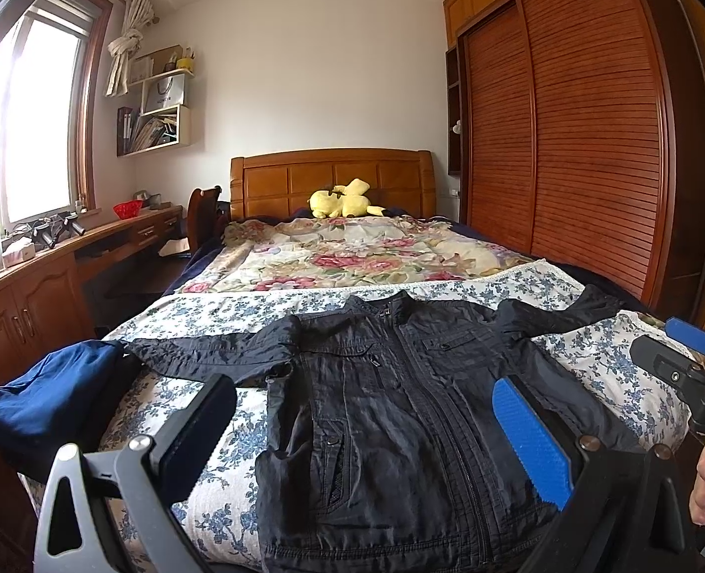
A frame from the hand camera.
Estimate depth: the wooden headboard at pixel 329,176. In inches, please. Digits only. 78.4
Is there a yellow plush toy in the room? Yes, there is a yellow plush toy in front of the headboard.
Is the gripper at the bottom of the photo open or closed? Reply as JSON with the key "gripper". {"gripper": "open"}
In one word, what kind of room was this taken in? Bedroom
